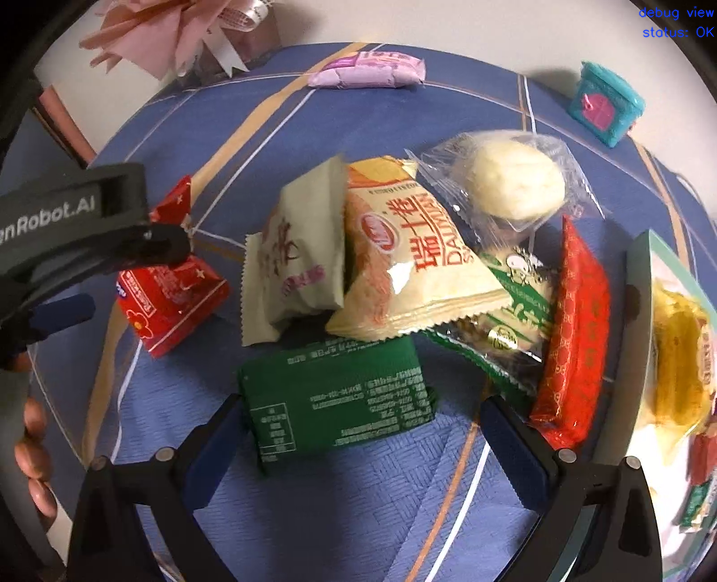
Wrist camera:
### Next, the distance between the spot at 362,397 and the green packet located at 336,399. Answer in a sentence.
The distance from the spot at 362,397 to the green packet located at 336,399 is 0.4 inches.

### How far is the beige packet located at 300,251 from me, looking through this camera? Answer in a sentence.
The beige packet located at 300,251 lies at roughly 3.4 inches from the camera.

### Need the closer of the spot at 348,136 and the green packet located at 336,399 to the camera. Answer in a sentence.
Of the spot at 348,136 and the green packet located at 336,399, the camera is closer to the green packet located at 336,399.

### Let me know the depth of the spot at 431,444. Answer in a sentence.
Looking through the camera, the spot at 431,444 is about 4.3 inches away.

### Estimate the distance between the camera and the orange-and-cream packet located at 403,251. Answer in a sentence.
The camera sees the orange-and-cream packet located at 403,251 at a depth of 3.4 inches.

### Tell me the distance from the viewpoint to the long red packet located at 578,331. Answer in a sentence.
Measured from the camera, the long red packet located at 578,331 is 3.7 inches away.

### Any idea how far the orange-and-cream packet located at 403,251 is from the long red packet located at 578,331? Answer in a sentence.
Taking depth into account, the orange-and-cream packet located at 403,251 and the long red packet located at 578,331 are 3.4 inches apart.

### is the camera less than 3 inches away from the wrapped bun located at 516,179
No

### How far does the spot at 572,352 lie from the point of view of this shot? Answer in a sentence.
From the viewpoint of this photo, the spot at 572,352 is 3.6 inches away.

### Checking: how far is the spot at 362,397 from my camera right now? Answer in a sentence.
The z-distance from the camera to the spot at 362,397 is 3.7 inches.

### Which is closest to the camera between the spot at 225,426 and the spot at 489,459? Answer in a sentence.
From the camera's viewpoint, the closer of the spot at 225,426 and the spot at 489,459 is the spot at 225,426.

